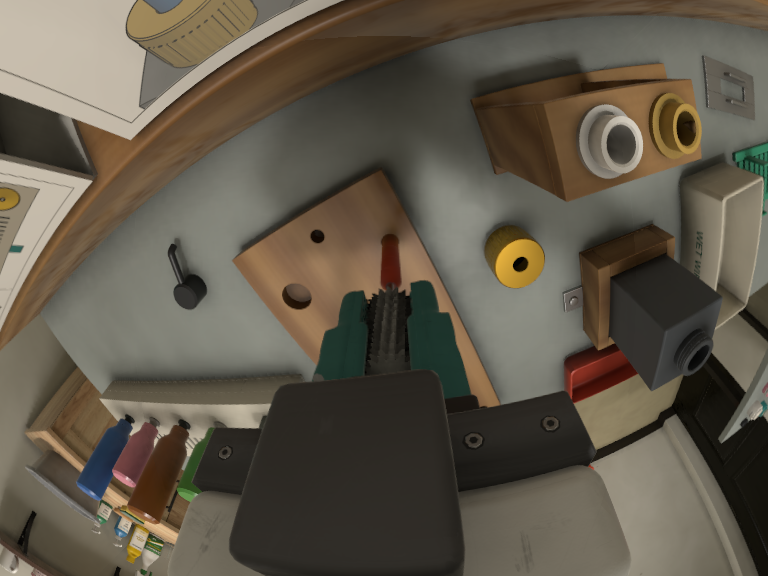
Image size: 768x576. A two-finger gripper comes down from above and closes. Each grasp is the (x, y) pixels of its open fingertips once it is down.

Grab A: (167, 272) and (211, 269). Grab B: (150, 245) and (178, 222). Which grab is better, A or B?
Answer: A

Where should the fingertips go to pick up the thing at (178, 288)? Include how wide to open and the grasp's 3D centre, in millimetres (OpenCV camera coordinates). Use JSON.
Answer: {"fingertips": [[166, 234], [207, 309]], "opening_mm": 84, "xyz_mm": [-185, -14, 262]}

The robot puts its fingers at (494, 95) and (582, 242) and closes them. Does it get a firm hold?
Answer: No

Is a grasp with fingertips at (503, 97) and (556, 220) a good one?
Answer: No

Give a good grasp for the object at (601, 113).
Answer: [[625, 63], [651, 179]]

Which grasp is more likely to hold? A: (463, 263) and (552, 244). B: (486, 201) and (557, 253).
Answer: A

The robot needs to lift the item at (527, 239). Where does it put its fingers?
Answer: [[481, 276], [539, 226]]

